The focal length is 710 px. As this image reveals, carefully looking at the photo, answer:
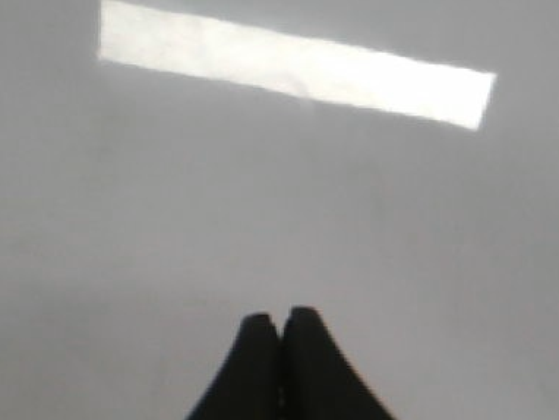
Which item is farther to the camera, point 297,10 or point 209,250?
point 297,10

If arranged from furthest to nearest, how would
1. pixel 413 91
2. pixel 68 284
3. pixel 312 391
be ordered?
pixel 413 91 > pixel 68 284 > pixel 312 391

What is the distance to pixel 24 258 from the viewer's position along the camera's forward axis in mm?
203

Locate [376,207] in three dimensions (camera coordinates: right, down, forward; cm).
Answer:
(2.9, -0.1, 21.4)

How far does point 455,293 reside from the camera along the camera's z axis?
0.207 m

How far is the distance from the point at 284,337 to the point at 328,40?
14.3 centimetres

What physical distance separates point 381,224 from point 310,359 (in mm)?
119

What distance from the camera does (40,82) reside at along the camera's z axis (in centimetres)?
21.6

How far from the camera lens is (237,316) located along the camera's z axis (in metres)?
0.204

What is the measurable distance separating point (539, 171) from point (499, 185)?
1.4cm

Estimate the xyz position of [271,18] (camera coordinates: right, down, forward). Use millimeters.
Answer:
(-3, -62, 229)

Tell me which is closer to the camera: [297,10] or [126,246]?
[126,246]

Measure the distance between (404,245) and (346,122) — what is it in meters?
0.042

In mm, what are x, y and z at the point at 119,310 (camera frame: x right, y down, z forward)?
(-45, 28, 202)

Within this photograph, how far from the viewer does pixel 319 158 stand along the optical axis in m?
0.217

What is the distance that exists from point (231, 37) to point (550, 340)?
0.430 feet

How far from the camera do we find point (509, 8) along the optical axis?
234mm

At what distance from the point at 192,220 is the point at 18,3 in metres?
0.088

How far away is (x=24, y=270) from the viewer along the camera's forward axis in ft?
0.664

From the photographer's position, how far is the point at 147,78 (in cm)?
22.1

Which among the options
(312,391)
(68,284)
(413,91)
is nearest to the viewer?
(312,391)

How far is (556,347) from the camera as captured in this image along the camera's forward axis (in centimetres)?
20.5
